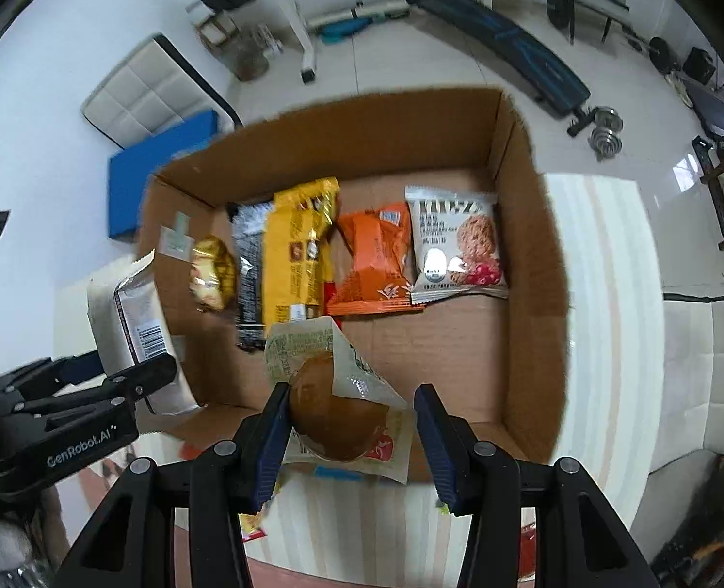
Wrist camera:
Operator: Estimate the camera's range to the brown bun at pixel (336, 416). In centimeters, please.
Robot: 10.5 cm
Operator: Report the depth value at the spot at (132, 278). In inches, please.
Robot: 5.4 in
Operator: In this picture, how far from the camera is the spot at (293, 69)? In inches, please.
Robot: 50.1 in
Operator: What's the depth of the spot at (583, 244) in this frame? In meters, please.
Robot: 0.229 m
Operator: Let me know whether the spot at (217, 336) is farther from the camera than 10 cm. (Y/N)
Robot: Y
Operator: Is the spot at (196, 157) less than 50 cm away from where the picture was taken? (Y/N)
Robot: Y
